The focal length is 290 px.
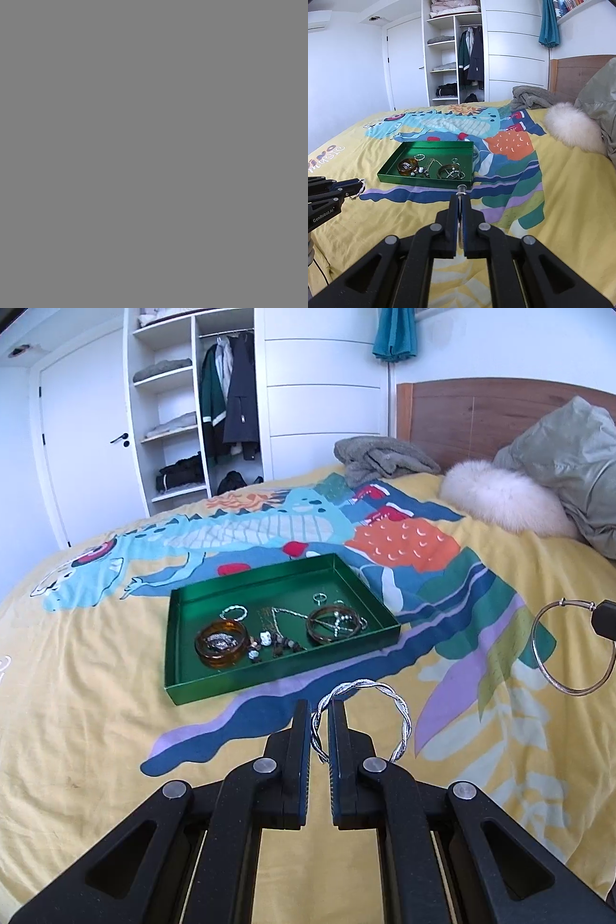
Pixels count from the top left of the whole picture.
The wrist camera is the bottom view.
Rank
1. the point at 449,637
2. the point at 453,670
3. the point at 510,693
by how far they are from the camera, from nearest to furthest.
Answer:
the point at 510,693 < the point at 453,670 < the point at 449,637

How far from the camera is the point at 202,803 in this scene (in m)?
0.06

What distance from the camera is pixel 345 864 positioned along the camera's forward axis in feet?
0.57

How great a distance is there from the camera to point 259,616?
439 millimetres

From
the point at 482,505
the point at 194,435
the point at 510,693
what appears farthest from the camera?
the point at 194,435

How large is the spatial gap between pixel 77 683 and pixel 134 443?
146.8 cm

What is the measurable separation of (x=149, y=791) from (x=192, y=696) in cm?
12.4

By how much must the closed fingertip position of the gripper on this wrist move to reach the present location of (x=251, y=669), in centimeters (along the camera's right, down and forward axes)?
(-6.9, 1.8, 19.4)

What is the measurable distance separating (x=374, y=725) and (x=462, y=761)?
0.10 meters

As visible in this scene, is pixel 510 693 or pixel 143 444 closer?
pixel 510 693

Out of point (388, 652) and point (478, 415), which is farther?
point (478, 415)

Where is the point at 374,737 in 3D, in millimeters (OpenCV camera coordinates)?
(68, 124, 275)

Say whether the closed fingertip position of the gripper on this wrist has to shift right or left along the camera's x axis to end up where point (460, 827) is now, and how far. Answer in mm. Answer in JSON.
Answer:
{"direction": "right", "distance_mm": 31}

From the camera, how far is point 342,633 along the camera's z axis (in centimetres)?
40.2

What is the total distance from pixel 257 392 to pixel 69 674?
1.52m

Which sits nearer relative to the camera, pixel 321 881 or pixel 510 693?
pixel 321 881

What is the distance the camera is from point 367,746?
0.09m

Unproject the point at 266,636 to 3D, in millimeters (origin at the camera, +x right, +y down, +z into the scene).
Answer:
(-55, 27, 386)

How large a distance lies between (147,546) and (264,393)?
3.635ft

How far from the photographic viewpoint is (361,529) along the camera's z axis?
0.66 m

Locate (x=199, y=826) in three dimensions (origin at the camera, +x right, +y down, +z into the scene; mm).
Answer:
(-30, 55, 59)

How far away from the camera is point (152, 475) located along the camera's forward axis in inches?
57.67

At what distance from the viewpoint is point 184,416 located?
1.39 meters

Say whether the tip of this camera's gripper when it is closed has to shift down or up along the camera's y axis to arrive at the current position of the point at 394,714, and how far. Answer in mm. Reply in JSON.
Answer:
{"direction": "down", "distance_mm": 65}

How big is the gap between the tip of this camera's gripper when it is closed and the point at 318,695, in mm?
201

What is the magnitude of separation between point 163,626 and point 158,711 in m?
0.16

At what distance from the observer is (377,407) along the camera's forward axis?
1332mm
